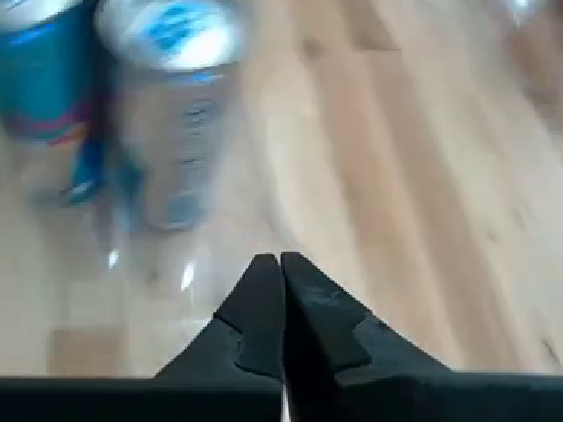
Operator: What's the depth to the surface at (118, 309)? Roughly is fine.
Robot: 0.25 m
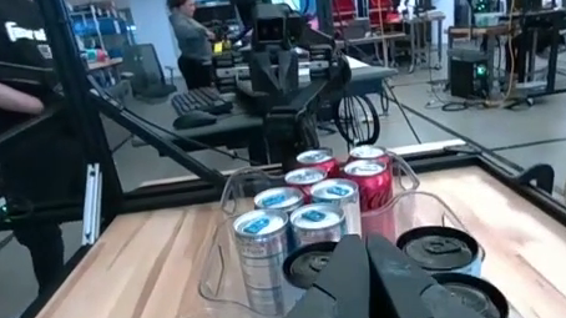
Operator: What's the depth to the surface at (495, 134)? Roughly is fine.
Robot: 3.60 m
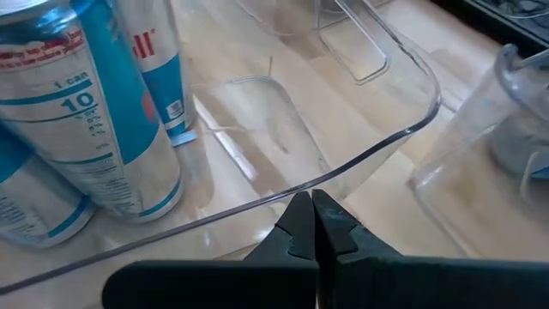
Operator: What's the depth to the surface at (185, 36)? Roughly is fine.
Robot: 0.29 m
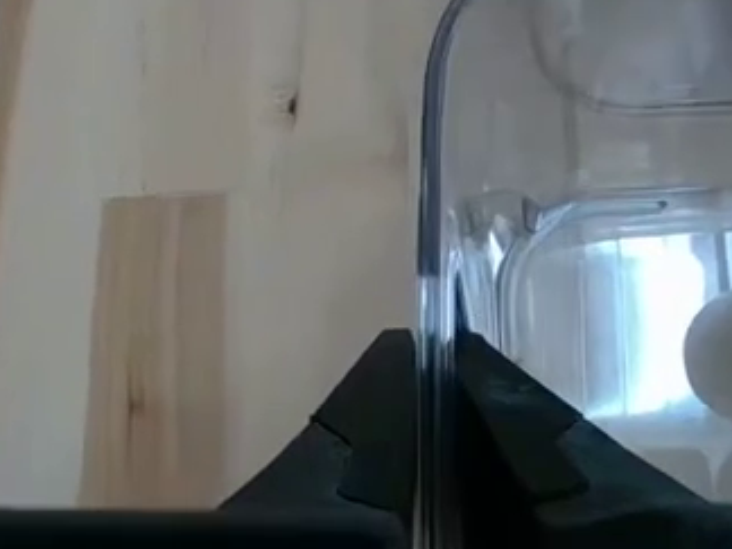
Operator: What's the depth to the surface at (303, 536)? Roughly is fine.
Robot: 0.04 m
